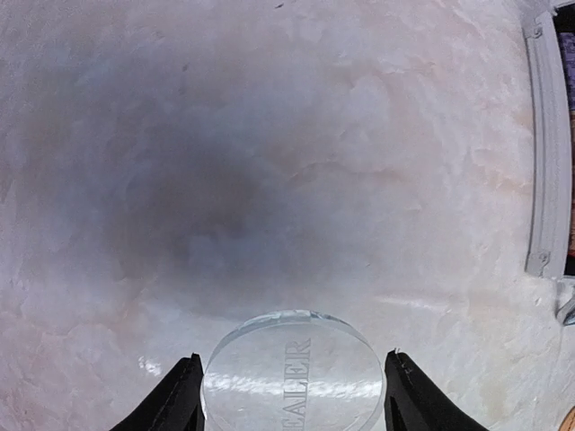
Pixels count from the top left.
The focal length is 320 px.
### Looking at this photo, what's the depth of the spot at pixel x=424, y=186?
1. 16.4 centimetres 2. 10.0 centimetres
1

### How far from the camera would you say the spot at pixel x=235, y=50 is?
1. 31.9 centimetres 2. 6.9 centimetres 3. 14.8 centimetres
3

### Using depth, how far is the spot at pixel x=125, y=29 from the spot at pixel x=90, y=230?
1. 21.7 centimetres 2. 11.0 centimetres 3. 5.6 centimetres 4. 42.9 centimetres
2

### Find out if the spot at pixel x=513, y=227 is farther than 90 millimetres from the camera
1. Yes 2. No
1

